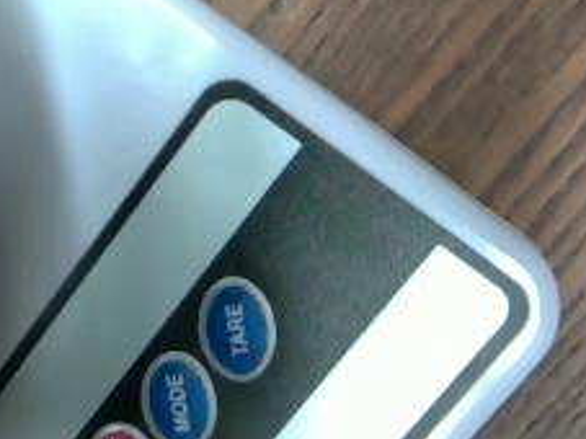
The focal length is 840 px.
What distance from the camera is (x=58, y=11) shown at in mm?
115

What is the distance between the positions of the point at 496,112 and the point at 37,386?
0.272ft

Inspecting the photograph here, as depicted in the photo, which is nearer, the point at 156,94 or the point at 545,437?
the point at 156,94

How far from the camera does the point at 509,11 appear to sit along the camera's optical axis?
139 mm

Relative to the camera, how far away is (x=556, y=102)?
0.461 ft

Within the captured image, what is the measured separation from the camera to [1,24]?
0.377 ft

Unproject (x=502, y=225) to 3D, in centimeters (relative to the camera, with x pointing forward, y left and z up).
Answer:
(12.8, -2.9, -0.1)

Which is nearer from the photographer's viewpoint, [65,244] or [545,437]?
[65,244]

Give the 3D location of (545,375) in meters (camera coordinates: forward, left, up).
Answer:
(0.146, -0.039, -0.025)

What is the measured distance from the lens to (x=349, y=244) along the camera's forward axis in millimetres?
124

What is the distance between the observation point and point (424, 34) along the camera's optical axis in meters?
0.139

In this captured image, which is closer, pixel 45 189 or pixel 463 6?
pixel 45 189

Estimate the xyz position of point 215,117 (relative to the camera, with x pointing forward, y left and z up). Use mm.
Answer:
(118, 11, 14)

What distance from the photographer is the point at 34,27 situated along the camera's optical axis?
0.378 ft

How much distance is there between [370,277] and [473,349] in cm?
1.8

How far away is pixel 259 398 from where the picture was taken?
0.127 m

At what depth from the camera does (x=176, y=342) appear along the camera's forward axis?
0.408 feet

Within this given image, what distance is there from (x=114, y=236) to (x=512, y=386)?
62 millimetres

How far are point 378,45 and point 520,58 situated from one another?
21mm

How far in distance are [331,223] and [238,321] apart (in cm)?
1.9

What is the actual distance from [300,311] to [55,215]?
3.8cm
